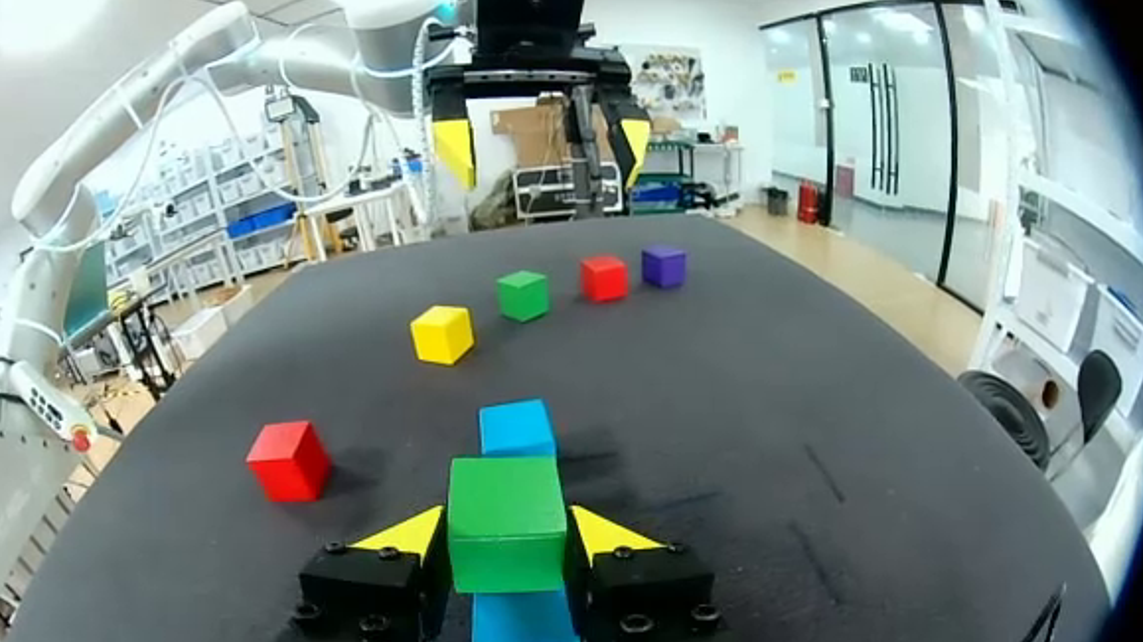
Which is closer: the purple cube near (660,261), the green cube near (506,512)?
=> green cube
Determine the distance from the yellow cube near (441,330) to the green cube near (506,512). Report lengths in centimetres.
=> 19.3
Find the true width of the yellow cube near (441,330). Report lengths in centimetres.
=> 4.2
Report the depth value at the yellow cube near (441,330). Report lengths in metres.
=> 0.277
